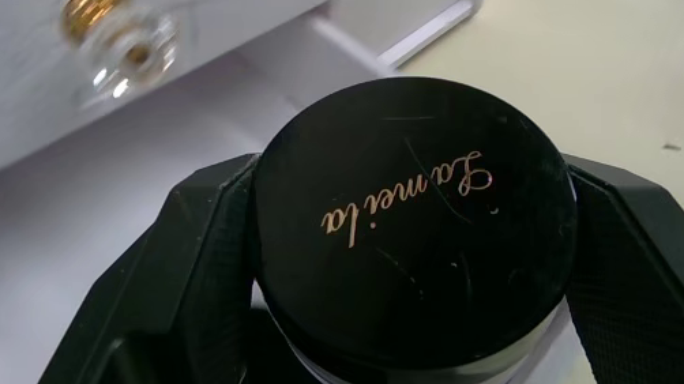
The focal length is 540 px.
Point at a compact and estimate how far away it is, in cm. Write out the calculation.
Location: (413, 232)
Edge pixels: (250, 244), (575, 244)
Size in the image = 575 - 250 = 325 px
Actual size: about 4.6 cm
Distance from the camera = focal length * actual size / size in the image = 540 * 4.6 / 325 = 7.6 cm
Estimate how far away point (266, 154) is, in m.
0.087
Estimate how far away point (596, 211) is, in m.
0.075
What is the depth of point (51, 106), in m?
0.104
